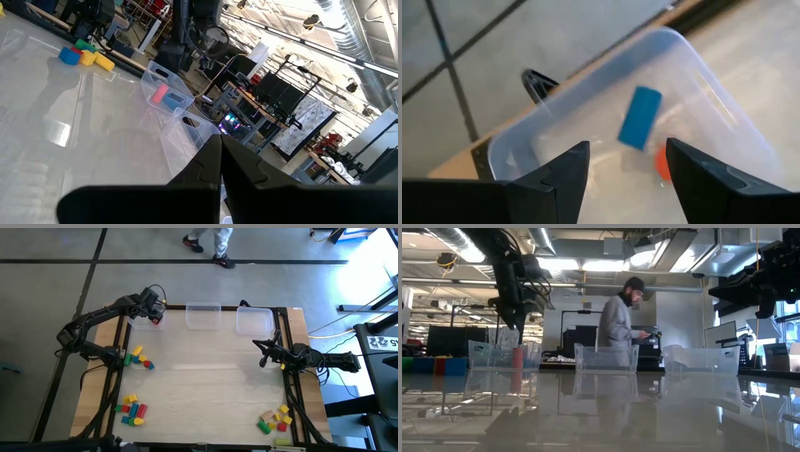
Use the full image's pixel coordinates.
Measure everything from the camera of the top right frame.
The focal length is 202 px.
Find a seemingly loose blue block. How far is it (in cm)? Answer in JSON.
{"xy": [639, 117], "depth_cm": 21.3}
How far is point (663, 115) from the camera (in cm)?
21.8
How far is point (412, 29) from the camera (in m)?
1.476
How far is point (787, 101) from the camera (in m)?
0.187
